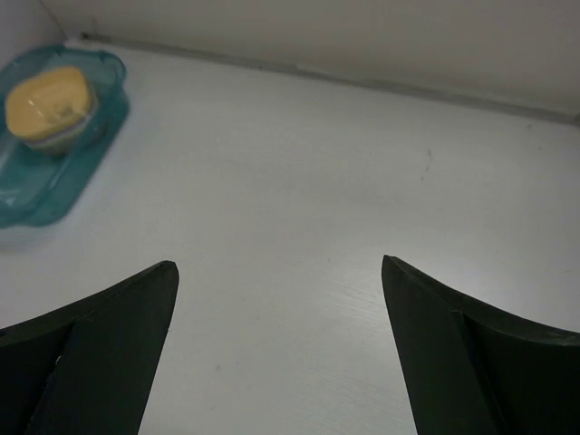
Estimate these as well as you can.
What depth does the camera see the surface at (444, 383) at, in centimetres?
About 9 cm.
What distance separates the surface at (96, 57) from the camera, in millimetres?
About 667 mm.
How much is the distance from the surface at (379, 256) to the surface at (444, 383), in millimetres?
About 438 mm.
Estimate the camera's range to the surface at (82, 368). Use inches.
About 3 in.
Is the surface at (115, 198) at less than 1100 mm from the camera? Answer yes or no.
Yes.
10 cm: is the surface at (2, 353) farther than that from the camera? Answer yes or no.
No.
